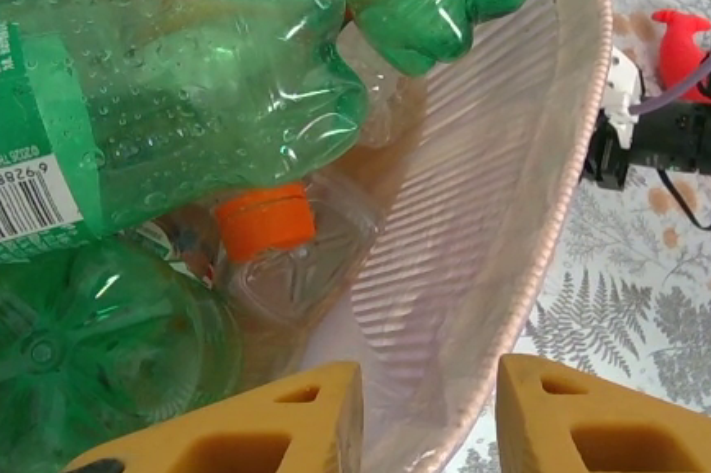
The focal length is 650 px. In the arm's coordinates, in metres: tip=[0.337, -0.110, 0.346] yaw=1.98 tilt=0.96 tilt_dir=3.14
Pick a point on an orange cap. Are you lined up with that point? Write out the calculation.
Orange cap: pixel (264, 216)
Going straight down, the gripper lands at: (140, 418)
Offset right in the image: about 0.000 m
Offset up in the image: about 0.056 m
Image right, in the arm's axes = (cos(yaw), sin(yaw)) = (cos(1.98), sin(1.98)) = (-0.398, 0.917)
Image up, in the arm's axes = (-sin(yaw), cos(yaw)) = (-0.917, -0.398)
Move = offset right * image right + offset up * image up = 0.000 * (-0.398, 0.917) + 0.056 * (-0.917, -0.398) = (-0.051, -0.022) m
Target = tip + move = (0.337, -0.110) + (-0.051, -0.022) = (0.286, -0.132) m
Distance to move = sqrt((-0.051)^2 + (-0.022)^2) = 0.056 m
Lined up (within 0.02 m)? 0.056 >= 0.02, so no
